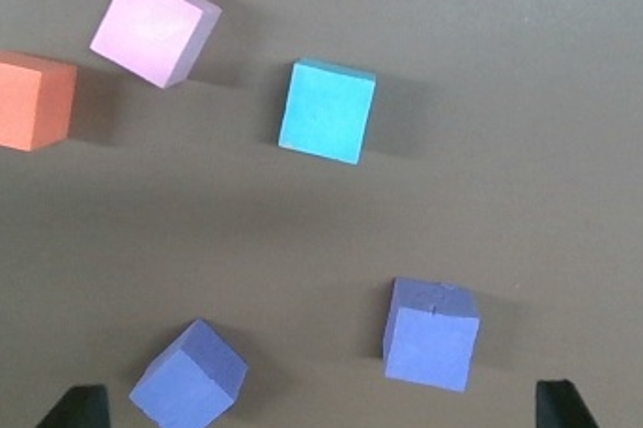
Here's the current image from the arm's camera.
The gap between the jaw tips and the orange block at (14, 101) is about 17 inches.
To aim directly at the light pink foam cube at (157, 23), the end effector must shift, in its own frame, up.
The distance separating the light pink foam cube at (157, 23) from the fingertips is 15 inches.
